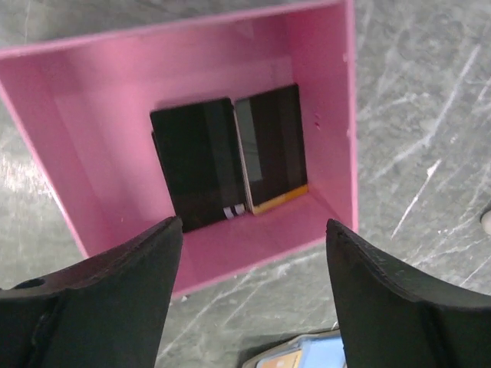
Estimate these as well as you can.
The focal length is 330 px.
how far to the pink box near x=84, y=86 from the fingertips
Looks like 143 millimeters.
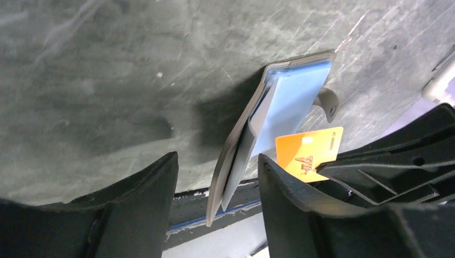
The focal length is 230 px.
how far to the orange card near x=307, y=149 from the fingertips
Looks like 92 millimeters.
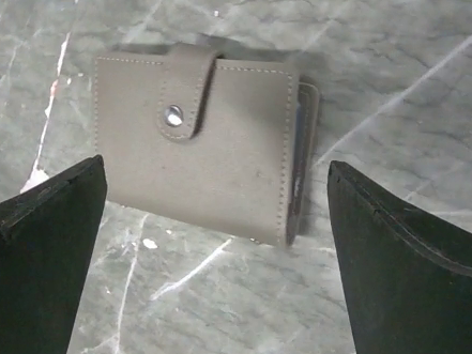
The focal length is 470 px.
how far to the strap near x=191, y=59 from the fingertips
Looks like 66 millimeters.
